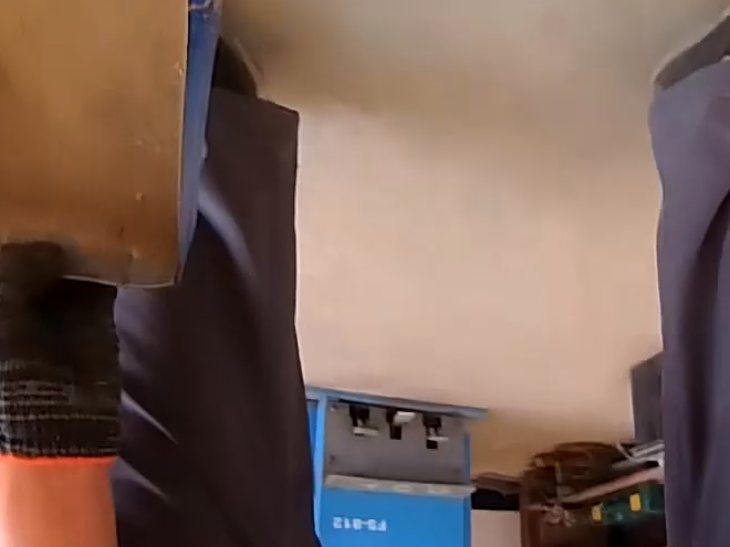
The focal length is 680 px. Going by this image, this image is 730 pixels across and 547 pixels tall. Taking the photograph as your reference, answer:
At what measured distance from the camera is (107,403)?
0.319 meters

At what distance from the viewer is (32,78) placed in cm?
29.0

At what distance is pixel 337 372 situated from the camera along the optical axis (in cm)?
141.7

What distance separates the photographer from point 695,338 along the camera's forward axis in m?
0.421

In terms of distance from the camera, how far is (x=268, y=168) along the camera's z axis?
1.759ft

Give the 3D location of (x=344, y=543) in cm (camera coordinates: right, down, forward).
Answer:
(-6.1, 59.0, 141.3)

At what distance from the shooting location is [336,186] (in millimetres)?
783

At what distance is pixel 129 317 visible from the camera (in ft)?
1.474

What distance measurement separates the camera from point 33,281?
0.994ft

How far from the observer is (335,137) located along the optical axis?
706mm
